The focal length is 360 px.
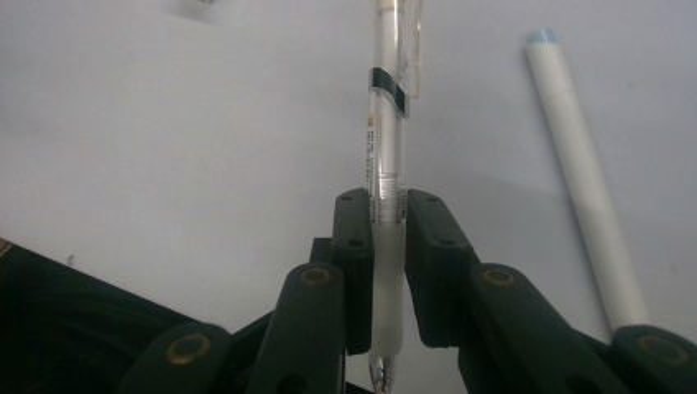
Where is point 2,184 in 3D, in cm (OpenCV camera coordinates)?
(-18.6, -0.6, 19.1)

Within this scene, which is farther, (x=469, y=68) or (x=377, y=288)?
(x=469, y=68)

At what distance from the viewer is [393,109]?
0.081 metres

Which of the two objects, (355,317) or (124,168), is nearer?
(355,317)

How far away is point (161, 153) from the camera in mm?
178

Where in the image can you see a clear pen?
(385, 155)

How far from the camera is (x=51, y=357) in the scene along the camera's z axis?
0.633 feet

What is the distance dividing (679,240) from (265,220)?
172mm

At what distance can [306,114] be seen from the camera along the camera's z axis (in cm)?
16.7

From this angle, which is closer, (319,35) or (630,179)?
(630,179)

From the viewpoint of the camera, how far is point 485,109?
6.09 inches

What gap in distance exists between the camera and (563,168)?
0.145m

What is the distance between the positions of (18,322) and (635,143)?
316mm

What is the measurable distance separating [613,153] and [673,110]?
28mm

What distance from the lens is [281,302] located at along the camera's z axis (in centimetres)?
6.1

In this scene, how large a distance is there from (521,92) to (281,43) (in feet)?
0.367

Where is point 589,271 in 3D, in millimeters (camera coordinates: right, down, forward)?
(98, 31, 145)

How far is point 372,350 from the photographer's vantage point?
8.7 cm
